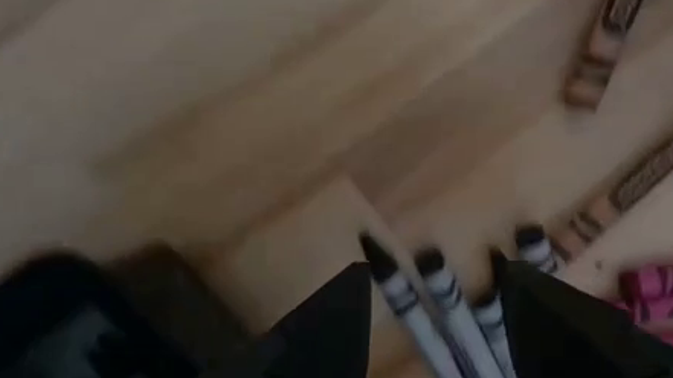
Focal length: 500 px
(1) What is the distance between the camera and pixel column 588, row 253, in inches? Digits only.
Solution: 5.4
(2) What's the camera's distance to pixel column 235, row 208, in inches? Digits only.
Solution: 5.3
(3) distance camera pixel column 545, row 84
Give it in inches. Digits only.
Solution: 5.0
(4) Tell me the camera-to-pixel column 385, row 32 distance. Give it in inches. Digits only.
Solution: 4.8
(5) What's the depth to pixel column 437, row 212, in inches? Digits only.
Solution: 5.3
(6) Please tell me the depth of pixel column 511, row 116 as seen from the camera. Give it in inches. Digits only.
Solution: 5.0
